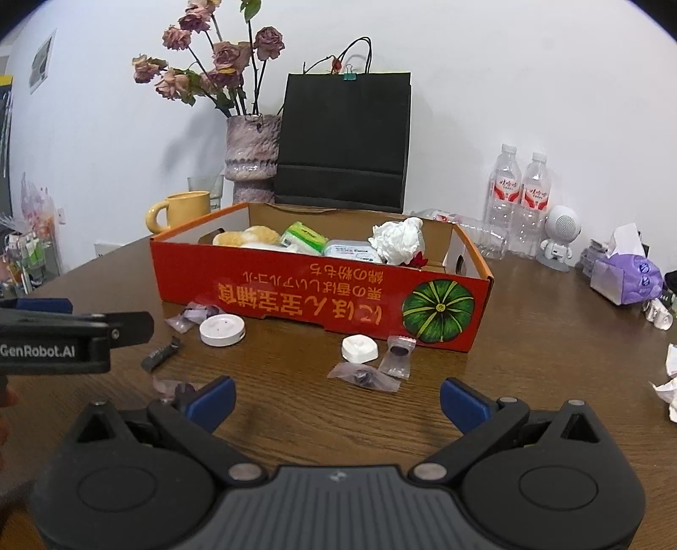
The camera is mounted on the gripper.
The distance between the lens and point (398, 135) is 50 centimetres.
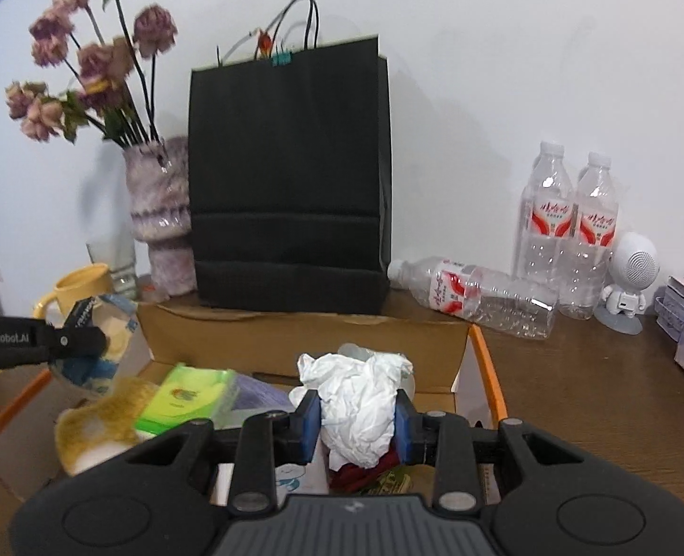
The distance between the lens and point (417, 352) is 28 centimetres.
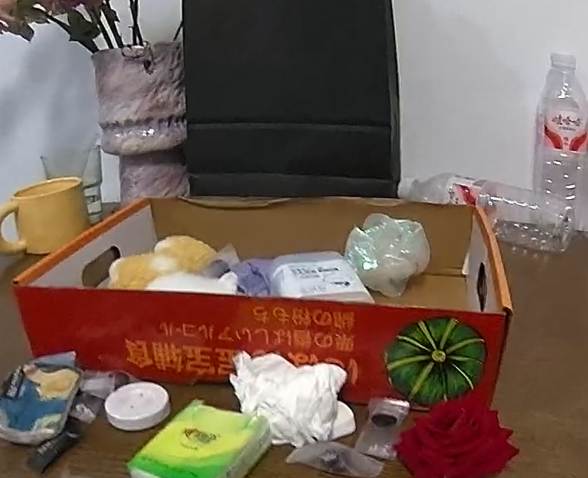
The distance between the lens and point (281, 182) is 69 centimetres.
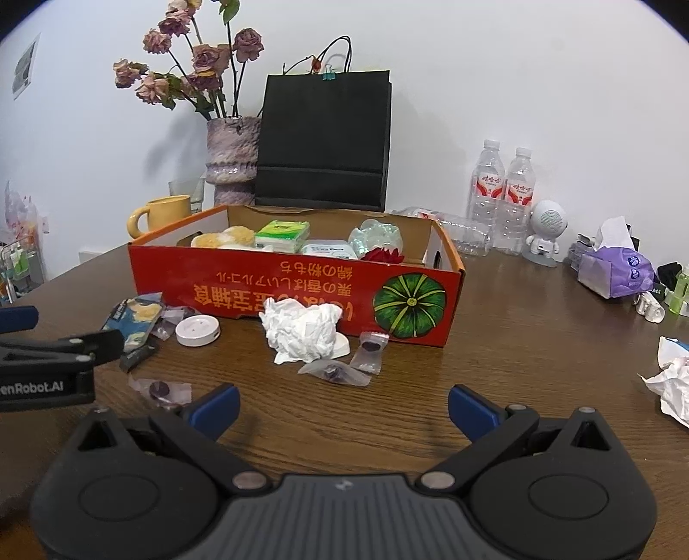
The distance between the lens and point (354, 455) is 17 centimetres.
